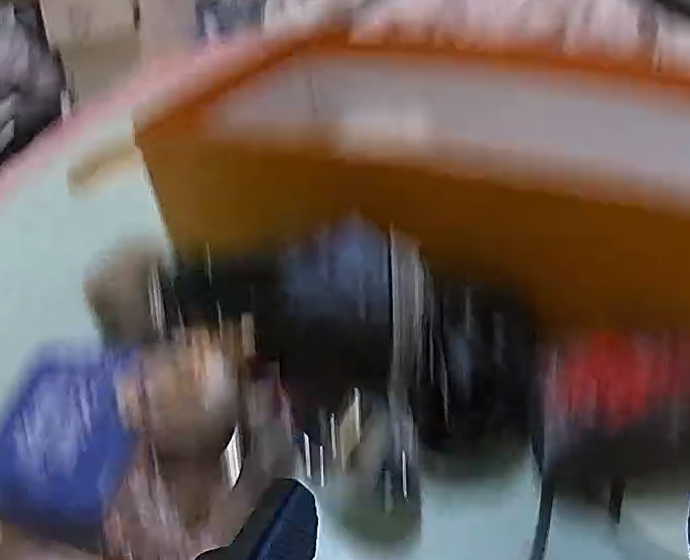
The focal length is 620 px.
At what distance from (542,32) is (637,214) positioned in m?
0.52

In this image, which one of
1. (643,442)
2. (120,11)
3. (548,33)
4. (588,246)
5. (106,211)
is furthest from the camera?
(120,11)

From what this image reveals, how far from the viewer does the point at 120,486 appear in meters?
0.16

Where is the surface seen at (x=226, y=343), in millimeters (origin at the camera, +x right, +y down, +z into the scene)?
(-37, 19, 186)

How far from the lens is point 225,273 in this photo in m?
0.20

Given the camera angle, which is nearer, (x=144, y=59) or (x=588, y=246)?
(x=588, y=246)

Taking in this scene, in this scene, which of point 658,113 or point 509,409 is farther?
point 658,113

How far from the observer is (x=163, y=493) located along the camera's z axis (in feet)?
0.53

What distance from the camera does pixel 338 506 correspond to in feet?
0.56

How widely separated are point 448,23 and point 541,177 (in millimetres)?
540

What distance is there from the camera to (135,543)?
0.488 feet

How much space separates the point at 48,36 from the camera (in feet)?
4.86

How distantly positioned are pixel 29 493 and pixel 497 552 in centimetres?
14.2

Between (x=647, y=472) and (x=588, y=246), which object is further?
(x=588, y=246)

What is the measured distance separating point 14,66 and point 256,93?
153.2 centimetres

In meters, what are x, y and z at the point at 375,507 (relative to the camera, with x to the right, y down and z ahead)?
(0.007, 0.064, 0.167)

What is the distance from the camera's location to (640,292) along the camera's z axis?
0.16m

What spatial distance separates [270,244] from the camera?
0.781 feet

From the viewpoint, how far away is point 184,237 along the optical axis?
27.0 centimetres

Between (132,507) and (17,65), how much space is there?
1.70m

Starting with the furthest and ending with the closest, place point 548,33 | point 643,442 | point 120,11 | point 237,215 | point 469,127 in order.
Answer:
point 120,11 > point 548,33 > point 469,127 > point 237,215 > point 643,442

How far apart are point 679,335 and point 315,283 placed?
109 millimetres

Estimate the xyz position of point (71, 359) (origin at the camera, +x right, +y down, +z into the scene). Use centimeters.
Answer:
(-10.3, 2.6, 21.2)
